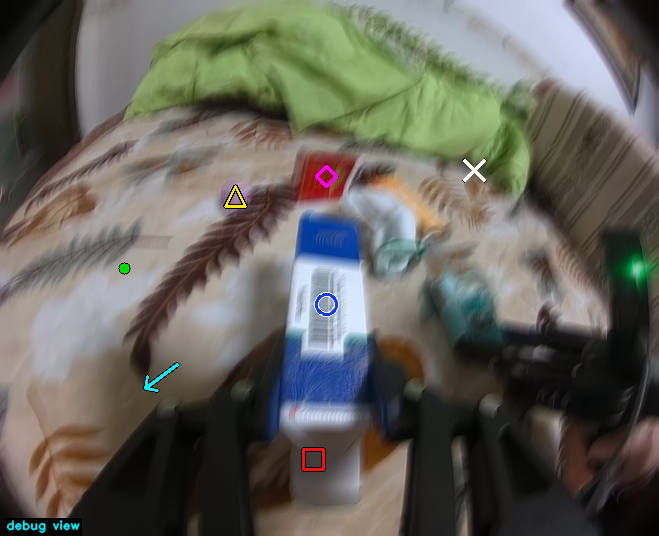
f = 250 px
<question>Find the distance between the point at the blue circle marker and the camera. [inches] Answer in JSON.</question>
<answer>{"answer_in": 4.3}</answer>
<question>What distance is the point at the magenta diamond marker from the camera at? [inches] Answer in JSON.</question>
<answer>{"answer_in": 10.3}</answer>
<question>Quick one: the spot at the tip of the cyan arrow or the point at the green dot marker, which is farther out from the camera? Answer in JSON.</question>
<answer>{"answer": "point at the green dot marker"}</answer>
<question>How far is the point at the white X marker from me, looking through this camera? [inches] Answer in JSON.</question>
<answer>{"answer_in": 23.9}</answer>
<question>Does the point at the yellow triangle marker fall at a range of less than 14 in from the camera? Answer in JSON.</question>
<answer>{"answer": true}</answer>
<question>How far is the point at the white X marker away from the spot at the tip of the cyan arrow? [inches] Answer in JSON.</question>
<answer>{"answer_in": 32.3}</answer>
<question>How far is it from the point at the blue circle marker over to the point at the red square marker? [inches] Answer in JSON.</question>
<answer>{"answer_in": 3.0}</answer>
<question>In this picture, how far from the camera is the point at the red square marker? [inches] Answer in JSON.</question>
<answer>{"answer_in": 3.8}</answer>
